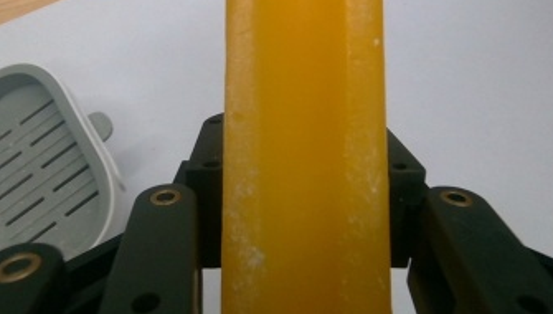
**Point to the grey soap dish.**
(20, 167)

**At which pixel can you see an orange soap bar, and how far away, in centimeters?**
(306, 151), 7.2 centimeters

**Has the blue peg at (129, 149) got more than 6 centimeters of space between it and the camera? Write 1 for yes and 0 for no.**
I don't see any blue peg in this image.

